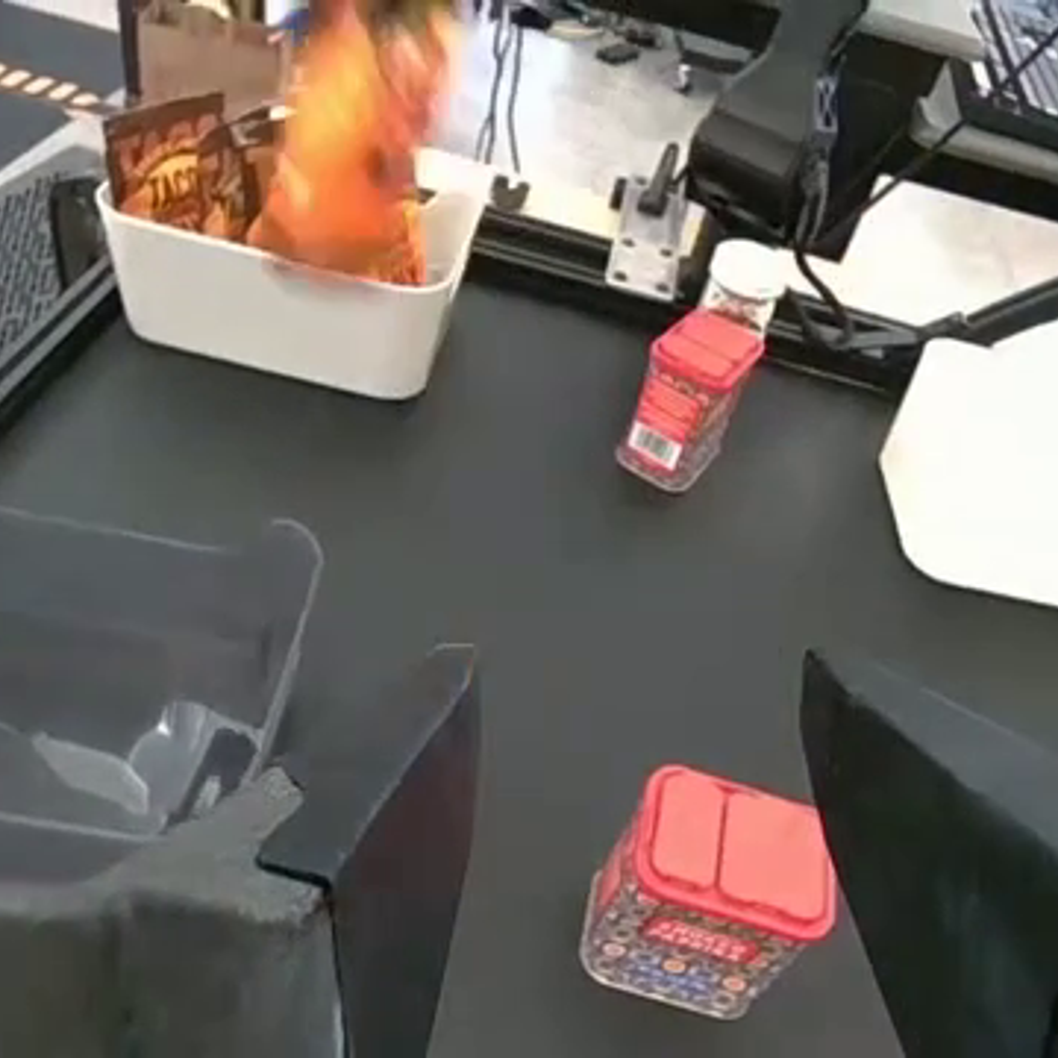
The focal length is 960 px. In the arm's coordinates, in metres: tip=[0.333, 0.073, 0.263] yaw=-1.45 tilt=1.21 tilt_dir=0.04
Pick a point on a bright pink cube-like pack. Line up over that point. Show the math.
Bright pink cube-like pack: pixel (715, 889)
Spot straight below the gripper: below the picture
Error right in the picture ≈ 0.079 m
Error up in the picture ≈ 0.083 m
Picture right, in the arm's axes = (cos(yaw), sin(yaw)) = (cos(-1.45), sin(-1.45)) = (0.121, -0.993)
Picture up, in the arm's axes = (-sin(yaw), cos(yaw)) = (0.993, 0.121)
Move = error right * picture right + error up * picture up = 0.079 * (0.121, -0.993) + 0.083 * (0.993, 0.121) = (0.092, -0.068) m
New position = tip + move = (0.333, 0.073) + (0.092, -0.068) = (0.425, 0.005) m
Distance to move = sqrt(0.092^2 + (-0.068)^2) = 0.114 m
Lined up before the move (within 0.02 m)? 0.114 >= 0.02, so no
